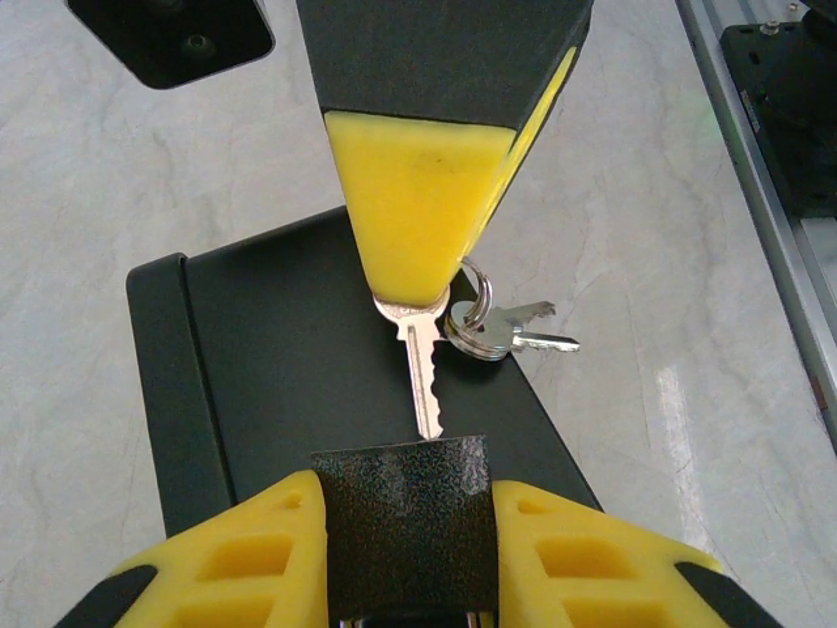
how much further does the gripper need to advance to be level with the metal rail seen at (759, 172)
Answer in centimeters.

Roughly 30.2 centimeters.

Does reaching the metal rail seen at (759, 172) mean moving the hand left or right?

Right.

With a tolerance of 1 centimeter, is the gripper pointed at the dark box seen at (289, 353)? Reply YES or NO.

NO.

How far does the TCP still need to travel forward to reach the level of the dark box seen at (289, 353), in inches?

Roughly 1.5 inches.

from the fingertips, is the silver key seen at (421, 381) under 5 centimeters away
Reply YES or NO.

YES.

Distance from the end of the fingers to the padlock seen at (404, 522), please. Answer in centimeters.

Roughly 0.9 centimeters.

